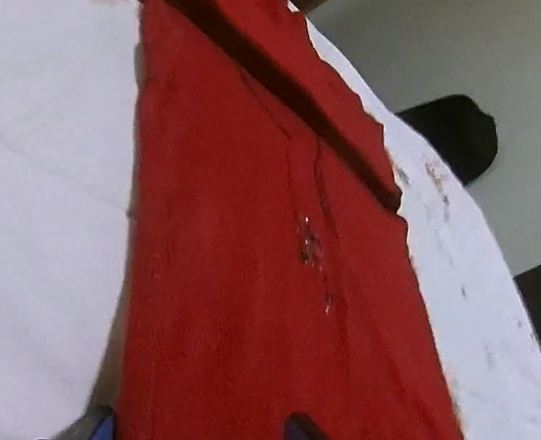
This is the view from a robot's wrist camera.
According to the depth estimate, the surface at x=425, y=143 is 0.95 metres from the camera.
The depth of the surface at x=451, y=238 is 0.77 metres.
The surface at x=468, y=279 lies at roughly 0.74 metres from the camera.
